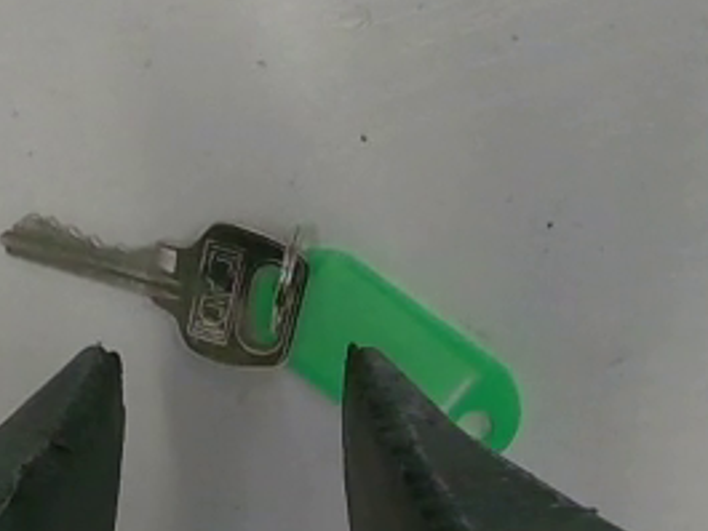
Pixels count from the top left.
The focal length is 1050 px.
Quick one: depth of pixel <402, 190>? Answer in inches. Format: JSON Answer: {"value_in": 6.6}
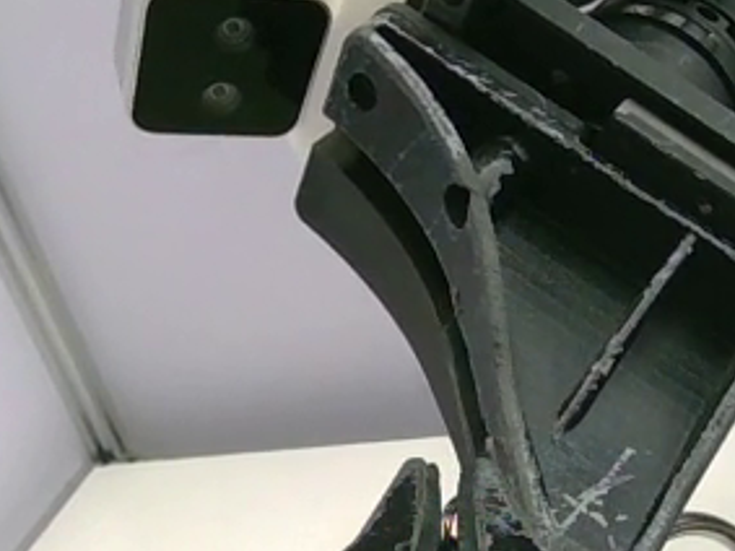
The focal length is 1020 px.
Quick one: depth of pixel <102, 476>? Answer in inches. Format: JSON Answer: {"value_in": 39.0}
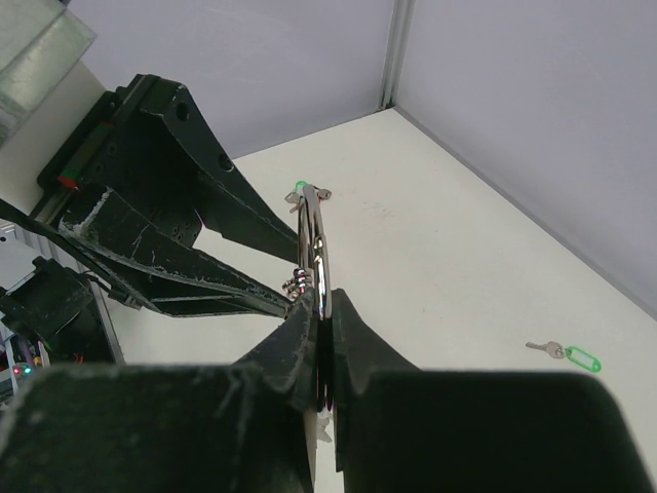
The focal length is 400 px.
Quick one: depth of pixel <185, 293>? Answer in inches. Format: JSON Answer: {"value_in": 8.2}
